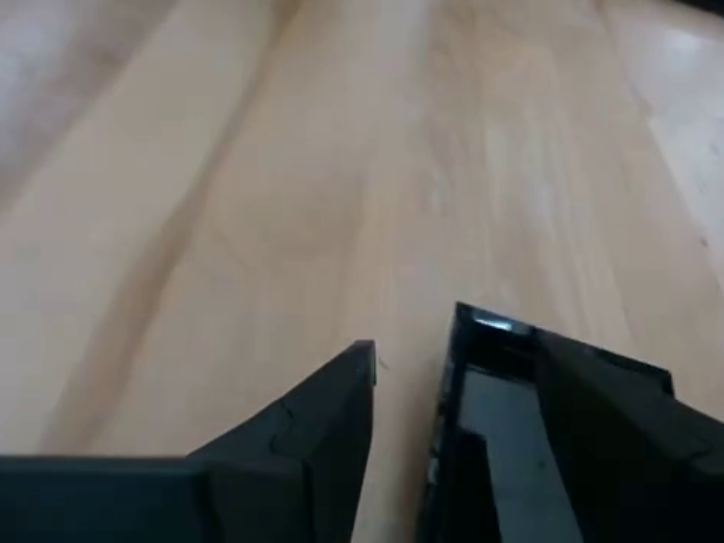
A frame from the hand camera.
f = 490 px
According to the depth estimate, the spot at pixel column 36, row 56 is 0.182 metres from the camera.
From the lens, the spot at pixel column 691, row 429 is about 0.061 metres away.
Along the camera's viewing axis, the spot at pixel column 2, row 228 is 0.136 metres out.
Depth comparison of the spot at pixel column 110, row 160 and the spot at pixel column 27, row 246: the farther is the spot at pixel column 110, row 160.
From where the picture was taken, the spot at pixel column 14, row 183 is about 0.145 metres away.
